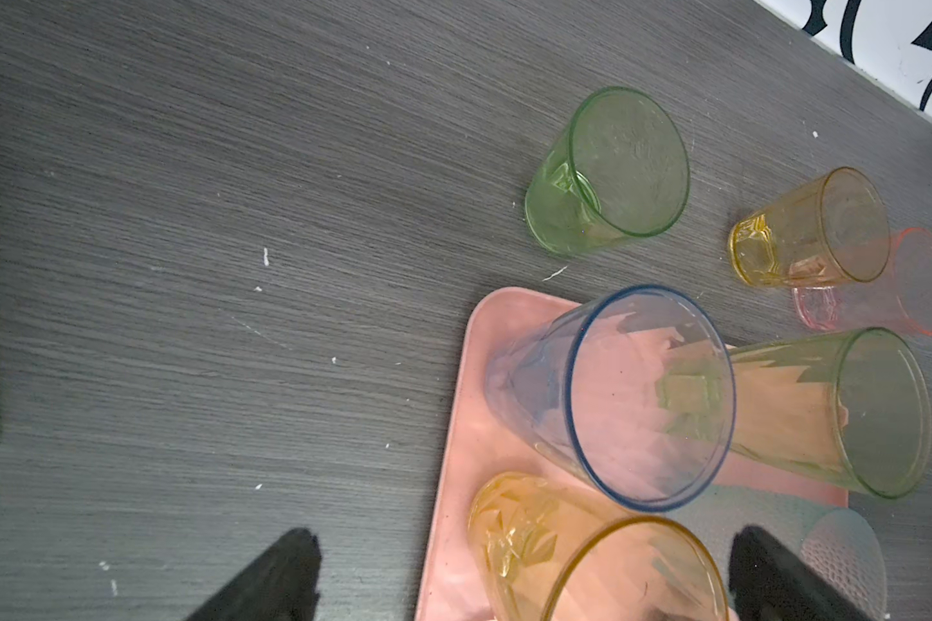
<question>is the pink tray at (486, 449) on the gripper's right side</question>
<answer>nope</answer>
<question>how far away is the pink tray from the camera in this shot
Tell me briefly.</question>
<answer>Close to 284 mm.</answer>
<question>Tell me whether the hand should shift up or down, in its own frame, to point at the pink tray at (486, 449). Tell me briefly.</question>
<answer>Move the gripper down.</answer>
